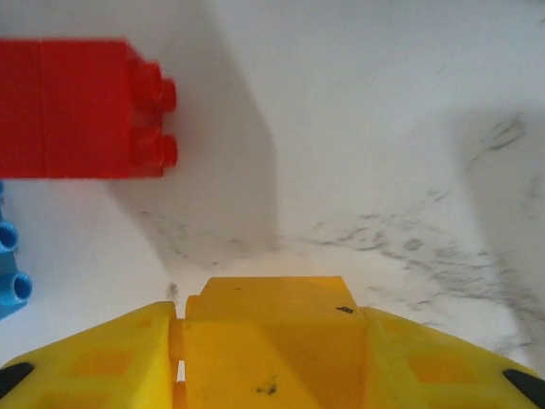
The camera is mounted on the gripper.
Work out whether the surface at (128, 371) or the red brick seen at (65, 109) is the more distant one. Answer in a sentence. Of the surface at (128, 371) and the red brick seen at (65, 109), the one with the larger depth is the red brick seen at (65, 109).
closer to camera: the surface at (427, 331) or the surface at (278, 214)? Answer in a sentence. Of the surface at (427, 331) and the surface at (278, 214), the one in front from the camera's view is the surface at (427, 331).
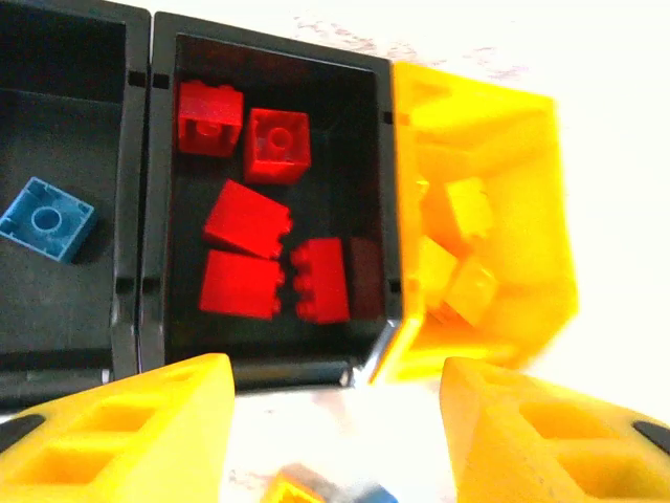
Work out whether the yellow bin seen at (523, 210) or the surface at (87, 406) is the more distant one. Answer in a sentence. Of the yellow bin seen at (523, 210) and the surface at (87, 406), the one with the larger depth is the yellow bin seen at (523, 210).
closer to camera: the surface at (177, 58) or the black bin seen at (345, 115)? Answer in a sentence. Of the surface at (177, 58) and the black bin seen at (345, 115), the one in front from the camera's view is the surface at (177, 58).
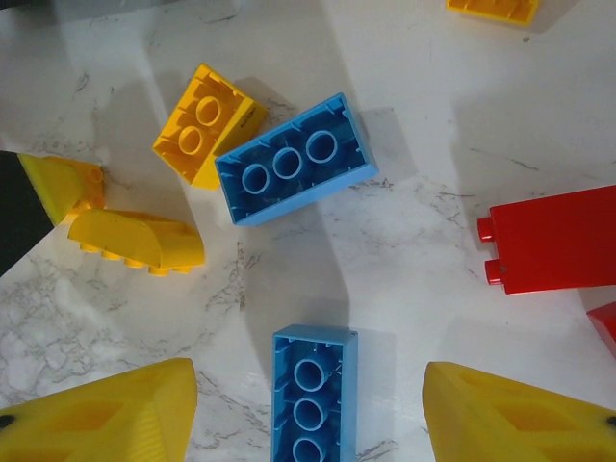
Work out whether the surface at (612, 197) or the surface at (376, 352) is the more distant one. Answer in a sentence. Of the surface at (612, 197) and the surface at (376, 352), the one with the larger depth is the surface at (376, 352).
